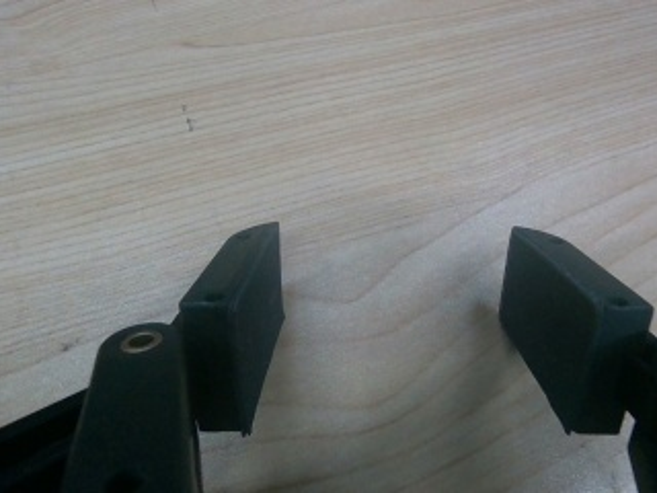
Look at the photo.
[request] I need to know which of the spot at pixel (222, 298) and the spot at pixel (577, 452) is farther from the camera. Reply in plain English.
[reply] I think the spot at pixel (577, 452).
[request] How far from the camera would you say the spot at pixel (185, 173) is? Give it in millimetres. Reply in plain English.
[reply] I'd estimate 131 millimetres.
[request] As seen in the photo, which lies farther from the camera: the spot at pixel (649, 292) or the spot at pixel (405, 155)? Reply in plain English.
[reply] That's the spot at pixel (405, 155).
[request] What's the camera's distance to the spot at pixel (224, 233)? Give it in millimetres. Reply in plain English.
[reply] About 121 millimetres.
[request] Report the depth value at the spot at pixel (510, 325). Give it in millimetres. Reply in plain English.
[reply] It's roughly 101 millimetres from the lens.
